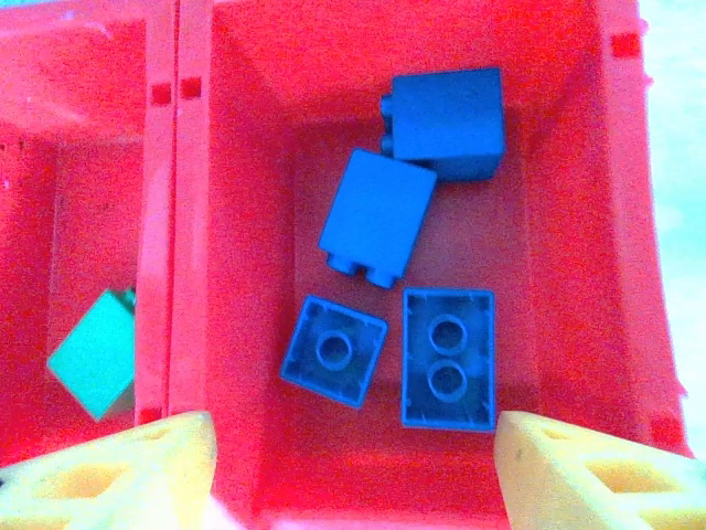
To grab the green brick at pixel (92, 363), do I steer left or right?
Left, that's it.
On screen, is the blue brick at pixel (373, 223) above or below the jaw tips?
The blue brick at pixel (373, 223) appears above the jaw tips in the camera image.
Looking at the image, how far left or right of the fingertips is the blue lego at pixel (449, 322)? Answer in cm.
Looks like 3.4 cm to the right.
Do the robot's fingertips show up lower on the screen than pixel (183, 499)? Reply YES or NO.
NO.
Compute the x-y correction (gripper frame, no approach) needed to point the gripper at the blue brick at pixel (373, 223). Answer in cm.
Aligning the claw with the blue brick at pixel (373, 223) in the end effector's frame takes 0.7 cm to the right and 2.0 cm up.
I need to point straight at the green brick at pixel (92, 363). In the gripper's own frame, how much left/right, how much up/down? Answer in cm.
Move 10.0 cm to the left and 3.2 cm down.
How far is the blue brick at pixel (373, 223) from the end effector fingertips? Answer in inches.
It's 3.1 in.
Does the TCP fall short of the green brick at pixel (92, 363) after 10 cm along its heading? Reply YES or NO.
NO.
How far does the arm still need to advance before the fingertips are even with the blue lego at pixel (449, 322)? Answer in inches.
2.5 in forward.
